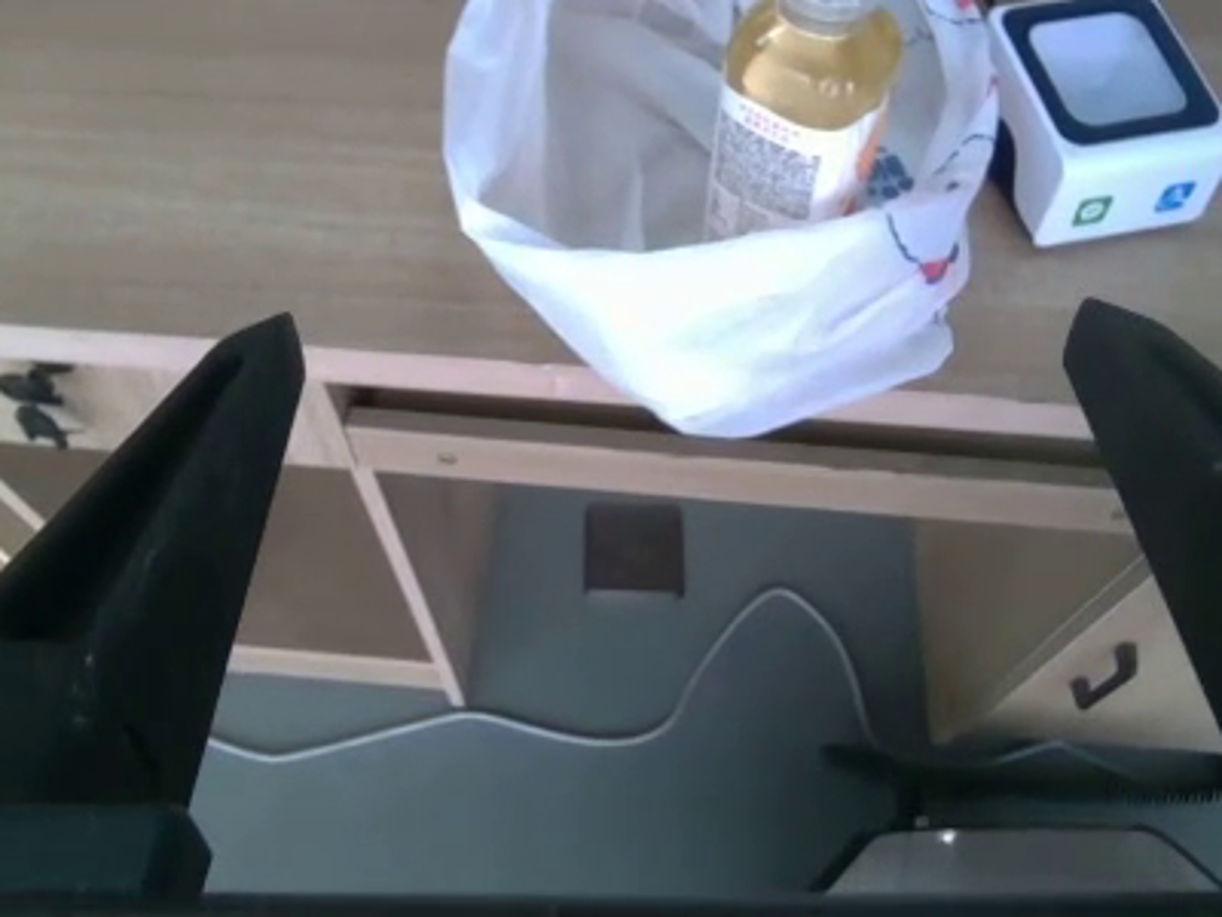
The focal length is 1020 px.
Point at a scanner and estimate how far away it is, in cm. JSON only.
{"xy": [1110, 108], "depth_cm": 45.1}
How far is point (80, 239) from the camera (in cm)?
47.8
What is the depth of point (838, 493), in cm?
53.4
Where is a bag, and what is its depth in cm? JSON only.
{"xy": [676, 319], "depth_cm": 35.3}
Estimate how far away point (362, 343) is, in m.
0.44
